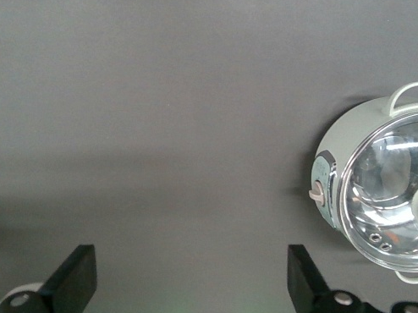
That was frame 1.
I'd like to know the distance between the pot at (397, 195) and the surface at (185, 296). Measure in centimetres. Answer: 43.9 centimeters
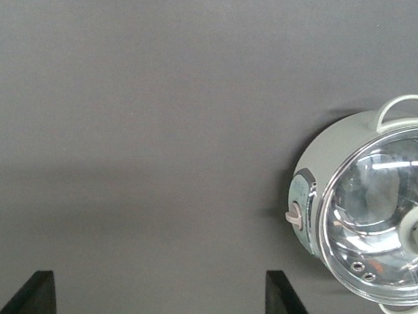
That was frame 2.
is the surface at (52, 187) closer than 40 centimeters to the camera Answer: Nope
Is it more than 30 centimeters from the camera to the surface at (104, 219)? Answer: Yep
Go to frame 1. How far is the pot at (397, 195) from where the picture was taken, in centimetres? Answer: 55.6 centimeters
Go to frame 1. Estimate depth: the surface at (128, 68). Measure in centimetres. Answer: 53.7 centimeters
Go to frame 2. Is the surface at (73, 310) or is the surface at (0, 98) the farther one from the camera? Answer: The surface at (73, 310)
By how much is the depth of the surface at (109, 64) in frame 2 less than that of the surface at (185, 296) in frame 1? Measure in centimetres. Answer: 14.6 centimeters
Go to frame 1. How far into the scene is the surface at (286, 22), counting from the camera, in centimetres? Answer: 51.1 centimeters
